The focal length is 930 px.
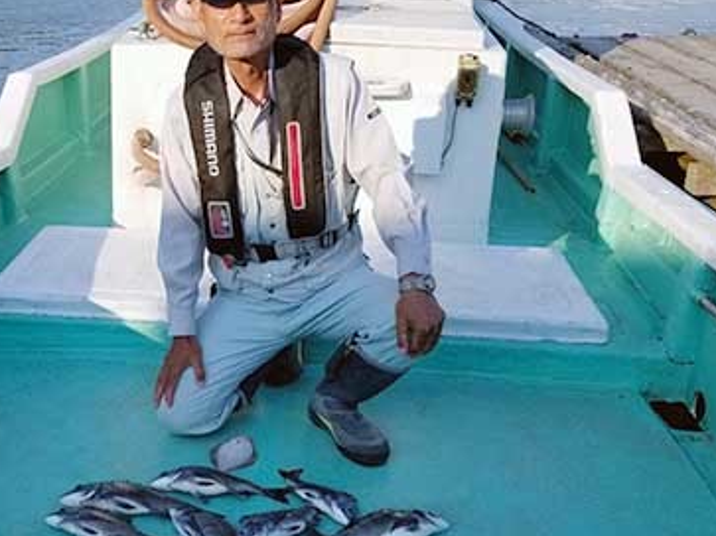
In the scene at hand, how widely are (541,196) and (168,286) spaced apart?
3.54 metres

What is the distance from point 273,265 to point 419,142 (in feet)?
5.22

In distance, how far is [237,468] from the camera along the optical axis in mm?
2945

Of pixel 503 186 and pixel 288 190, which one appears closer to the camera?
pixel 288 190

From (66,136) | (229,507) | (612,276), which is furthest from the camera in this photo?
(66,136)

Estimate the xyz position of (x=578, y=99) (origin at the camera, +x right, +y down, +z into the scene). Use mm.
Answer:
(1381, -1063, 6201)

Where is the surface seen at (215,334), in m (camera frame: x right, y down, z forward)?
(-0.48, 0.22, 3.13)

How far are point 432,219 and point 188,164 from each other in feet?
6.48

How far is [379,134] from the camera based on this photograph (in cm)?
307

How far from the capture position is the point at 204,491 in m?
2.78

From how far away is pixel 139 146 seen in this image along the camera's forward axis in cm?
456

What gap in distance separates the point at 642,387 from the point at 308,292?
4.43 feet

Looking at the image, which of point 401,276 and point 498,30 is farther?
point 498,30

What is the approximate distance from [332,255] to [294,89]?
22.6 inches

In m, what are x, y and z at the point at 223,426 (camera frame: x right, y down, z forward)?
(-0.46, 0.55, 3.16)

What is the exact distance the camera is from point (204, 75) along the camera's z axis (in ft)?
9.71

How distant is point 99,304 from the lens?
3.56 meters

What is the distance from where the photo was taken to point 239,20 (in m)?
2.77

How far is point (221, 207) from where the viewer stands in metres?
2.99

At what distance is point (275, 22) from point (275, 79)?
0.19 m

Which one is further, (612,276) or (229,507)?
(612,276)

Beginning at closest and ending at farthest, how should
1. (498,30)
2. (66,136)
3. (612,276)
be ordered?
(612,276) → (66,136) → (498,30)

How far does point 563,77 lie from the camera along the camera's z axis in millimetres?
5987
